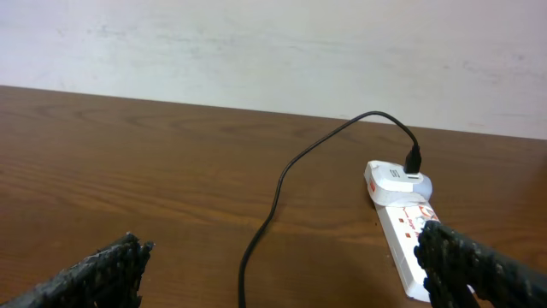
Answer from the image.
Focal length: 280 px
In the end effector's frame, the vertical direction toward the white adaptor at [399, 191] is down.
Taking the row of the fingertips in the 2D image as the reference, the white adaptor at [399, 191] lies above it.
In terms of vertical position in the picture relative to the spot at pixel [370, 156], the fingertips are further down.
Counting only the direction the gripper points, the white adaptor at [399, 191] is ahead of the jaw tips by 0.203 metres.
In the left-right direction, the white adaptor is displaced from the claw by 0.148 metres right.
